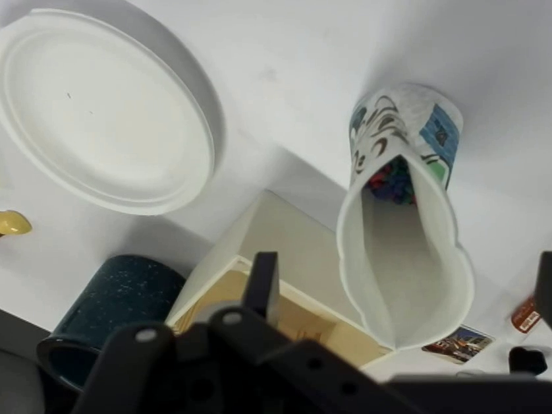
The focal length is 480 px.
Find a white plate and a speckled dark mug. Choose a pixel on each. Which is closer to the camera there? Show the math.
White plate: pixel (97, 109), depth ≈ 32.7 cm
Speckled dark mug: pixel (133, 288), depth ≈ 40.1 cm
Comparison: 32.7 < 40.1
Closer to the camera: white plate
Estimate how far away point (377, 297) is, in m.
0.227
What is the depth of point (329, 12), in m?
0.249
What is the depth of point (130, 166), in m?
0.357
